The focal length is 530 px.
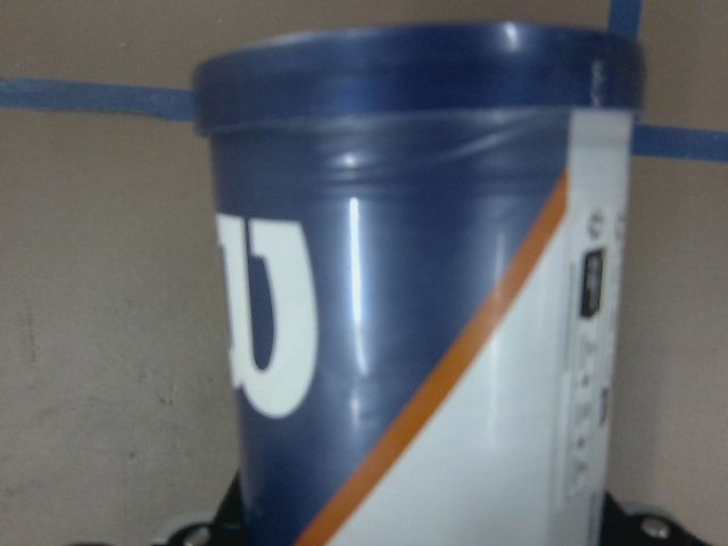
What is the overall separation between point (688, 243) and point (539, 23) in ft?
0.288

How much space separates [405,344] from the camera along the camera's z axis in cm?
8.6

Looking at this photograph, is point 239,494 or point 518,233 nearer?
point 518,233

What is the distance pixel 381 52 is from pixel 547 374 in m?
0.060

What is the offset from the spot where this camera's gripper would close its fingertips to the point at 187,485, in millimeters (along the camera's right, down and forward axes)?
(-78, 20, 34)

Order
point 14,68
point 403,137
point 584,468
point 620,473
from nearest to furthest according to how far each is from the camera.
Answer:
point 403,137 < point 584,468 < point 14,68 < point 620,473

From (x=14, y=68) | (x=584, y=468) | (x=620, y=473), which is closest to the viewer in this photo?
(x=584, y=468)

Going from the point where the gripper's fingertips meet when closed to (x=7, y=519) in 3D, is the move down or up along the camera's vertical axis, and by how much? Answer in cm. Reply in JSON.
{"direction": "down", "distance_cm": 3.5}

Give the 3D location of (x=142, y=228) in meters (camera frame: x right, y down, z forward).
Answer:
(-0.075, -0.016, 0.178)

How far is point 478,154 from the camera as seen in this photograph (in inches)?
3.17

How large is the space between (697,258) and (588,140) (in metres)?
0.116

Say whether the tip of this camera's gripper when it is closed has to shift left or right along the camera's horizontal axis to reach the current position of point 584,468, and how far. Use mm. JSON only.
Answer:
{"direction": "right", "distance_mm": 32}

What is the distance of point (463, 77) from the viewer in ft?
0.254

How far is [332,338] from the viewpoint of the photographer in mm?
88

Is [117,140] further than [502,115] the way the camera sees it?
Yes

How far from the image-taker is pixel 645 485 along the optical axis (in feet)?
0.630

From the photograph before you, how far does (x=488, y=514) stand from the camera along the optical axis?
0.092 meters

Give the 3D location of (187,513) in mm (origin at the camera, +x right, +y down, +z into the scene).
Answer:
(-66, 88, 195)

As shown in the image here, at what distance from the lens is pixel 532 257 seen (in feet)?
0.284

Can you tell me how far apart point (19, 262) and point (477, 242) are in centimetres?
16.7

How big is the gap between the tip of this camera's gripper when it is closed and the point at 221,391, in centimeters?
7.1

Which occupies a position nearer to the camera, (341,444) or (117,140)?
(341,444)

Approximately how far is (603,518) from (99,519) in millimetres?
178

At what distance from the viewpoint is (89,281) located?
18.1 cm

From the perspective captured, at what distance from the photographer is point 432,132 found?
79 millimetres

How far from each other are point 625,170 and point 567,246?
1.01 inches

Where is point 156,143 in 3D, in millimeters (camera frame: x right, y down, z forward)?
(-68, -43, 173)
